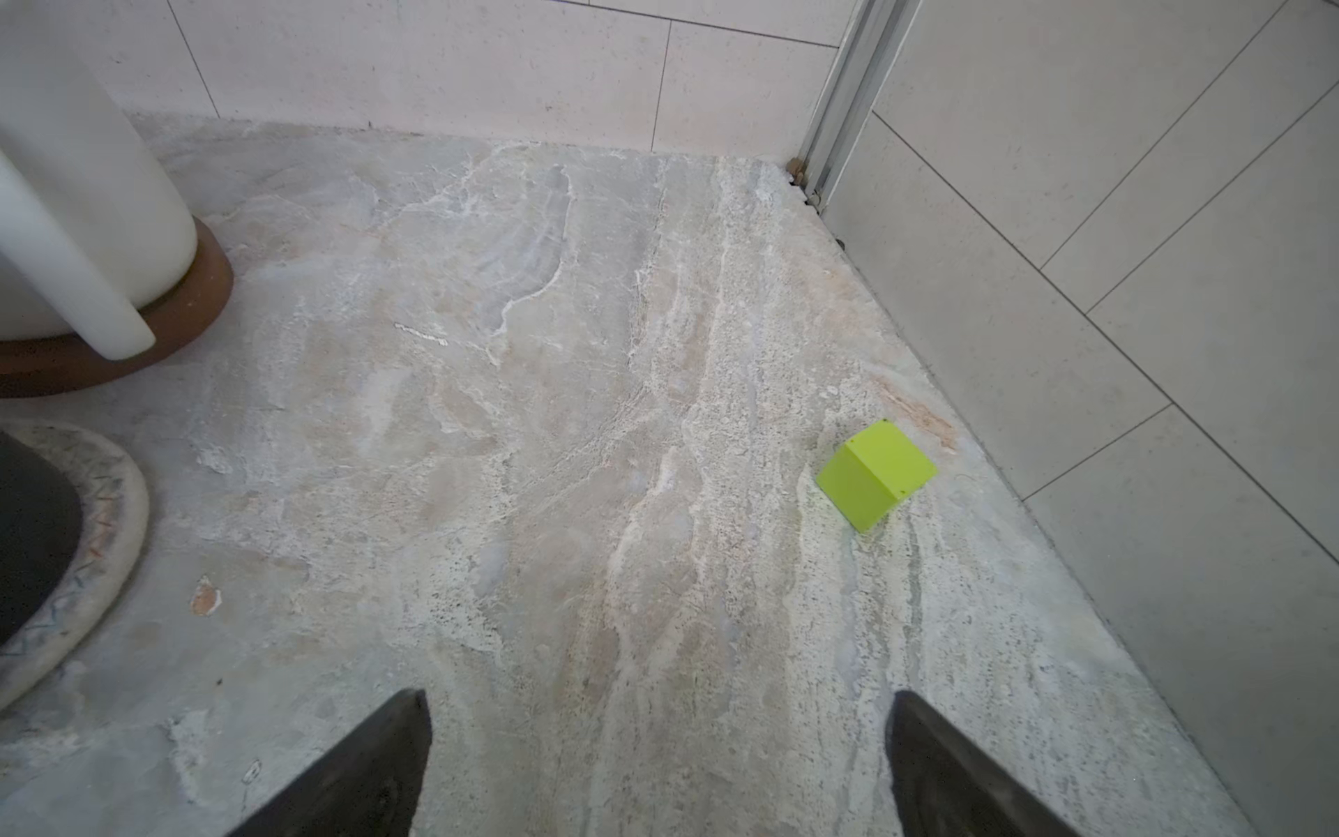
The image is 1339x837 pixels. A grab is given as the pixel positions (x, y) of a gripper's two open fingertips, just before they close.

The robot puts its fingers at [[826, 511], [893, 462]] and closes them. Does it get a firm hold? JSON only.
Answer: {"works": true}

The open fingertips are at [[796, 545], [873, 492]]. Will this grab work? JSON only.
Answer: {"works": false, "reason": "finger_hits_object"}

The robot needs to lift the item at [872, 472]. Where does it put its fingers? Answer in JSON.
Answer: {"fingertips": [[819, 448], [891, 540]]}

